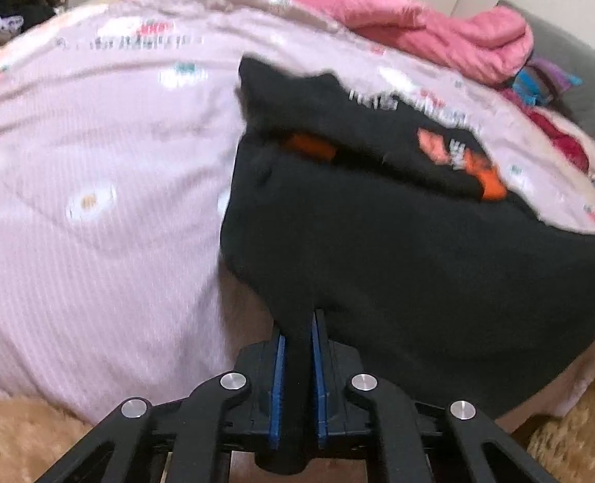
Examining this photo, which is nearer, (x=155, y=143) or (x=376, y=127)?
(x=155, y=143)

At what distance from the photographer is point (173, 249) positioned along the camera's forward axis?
18.2 centimetres

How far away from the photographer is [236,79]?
1.215 ft

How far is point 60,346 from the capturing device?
0.416ft

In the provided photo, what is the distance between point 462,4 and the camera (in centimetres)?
204.8

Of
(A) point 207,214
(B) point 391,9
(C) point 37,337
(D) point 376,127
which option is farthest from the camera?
(B) point 391,9

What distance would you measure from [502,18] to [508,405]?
189.6 cm

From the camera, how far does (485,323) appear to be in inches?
7.43

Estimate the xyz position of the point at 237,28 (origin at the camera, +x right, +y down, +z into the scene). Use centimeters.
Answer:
(-11.6, -41.3, 50.8)

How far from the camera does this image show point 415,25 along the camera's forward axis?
0.933 m

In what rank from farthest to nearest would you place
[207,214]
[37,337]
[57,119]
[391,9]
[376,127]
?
[391,9]
[376,127]
[57,119]
[207,214]
[37,337]

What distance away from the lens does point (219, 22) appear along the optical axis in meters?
0.506

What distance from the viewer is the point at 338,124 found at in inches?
12.30

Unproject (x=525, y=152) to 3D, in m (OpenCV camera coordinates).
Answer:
(0.513, -0.201, 0.561)

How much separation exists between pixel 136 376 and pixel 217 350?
0.046m

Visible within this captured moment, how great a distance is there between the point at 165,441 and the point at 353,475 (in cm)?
14.2

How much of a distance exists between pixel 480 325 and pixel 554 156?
1049mm

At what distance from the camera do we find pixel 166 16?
0.505 m

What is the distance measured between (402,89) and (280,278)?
54.9 cm

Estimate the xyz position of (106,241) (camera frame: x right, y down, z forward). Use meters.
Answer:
(-0.117, 0.000, 0.170)

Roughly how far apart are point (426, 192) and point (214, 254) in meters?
0.231

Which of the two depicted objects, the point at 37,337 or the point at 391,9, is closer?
the point at 37,337

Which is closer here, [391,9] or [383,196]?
[383,196]
